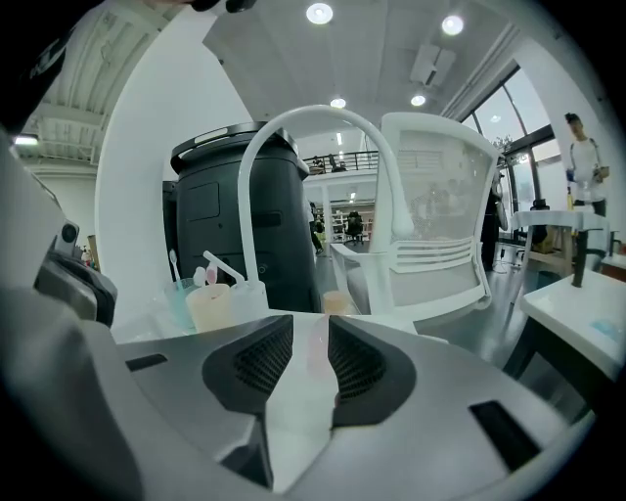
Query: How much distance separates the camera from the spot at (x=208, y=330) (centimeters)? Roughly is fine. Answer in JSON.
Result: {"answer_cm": 20}
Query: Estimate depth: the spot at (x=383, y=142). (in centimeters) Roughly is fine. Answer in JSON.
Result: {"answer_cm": 15}
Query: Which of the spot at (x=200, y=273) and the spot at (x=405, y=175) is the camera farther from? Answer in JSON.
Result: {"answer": "spot at (x=405, y=175)"}
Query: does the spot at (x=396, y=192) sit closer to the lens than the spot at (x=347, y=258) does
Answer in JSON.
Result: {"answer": true}
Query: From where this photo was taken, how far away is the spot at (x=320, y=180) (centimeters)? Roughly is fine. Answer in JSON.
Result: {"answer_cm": 542}
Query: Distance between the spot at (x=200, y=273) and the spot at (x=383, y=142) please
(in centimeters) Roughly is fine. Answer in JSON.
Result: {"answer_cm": 29}
